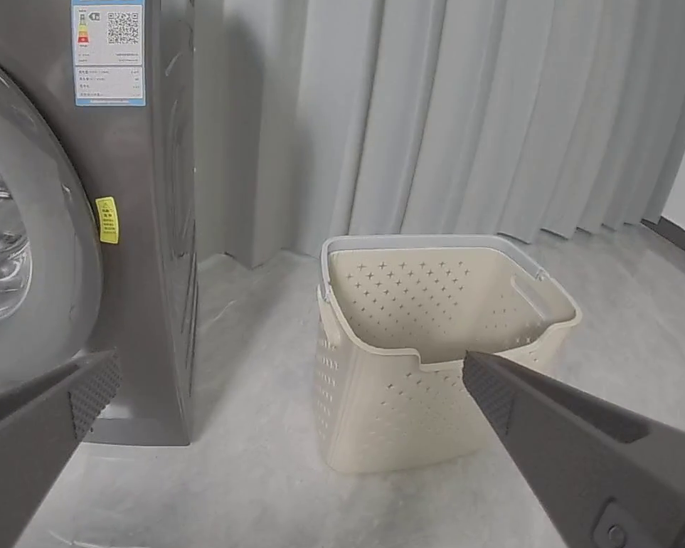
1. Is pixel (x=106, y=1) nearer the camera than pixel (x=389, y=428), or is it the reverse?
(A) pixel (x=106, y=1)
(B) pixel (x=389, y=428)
A
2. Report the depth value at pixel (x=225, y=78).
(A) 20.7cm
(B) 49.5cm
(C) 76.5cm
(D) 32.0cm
C
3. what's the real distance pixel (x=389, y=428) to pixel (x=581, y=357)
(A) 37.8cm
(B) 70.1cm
B
